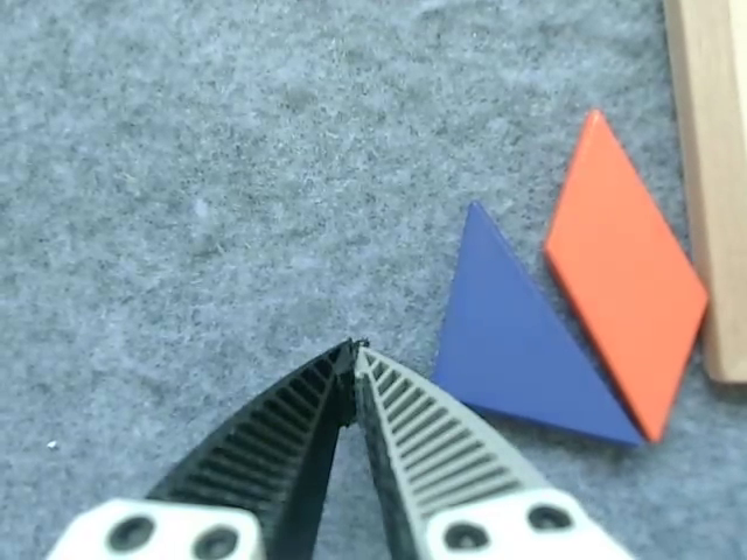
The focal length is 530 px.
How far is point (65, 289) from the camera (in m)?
0.14
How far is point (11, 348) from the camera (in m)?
0.15
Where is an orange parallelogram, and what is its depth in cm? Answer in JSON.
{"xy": [634, 288], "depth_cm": 11.4}
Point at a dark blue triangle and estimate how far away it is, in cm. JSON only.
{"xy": [509, 361], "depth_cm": 11.7}
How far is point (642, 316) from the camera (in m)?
0.11
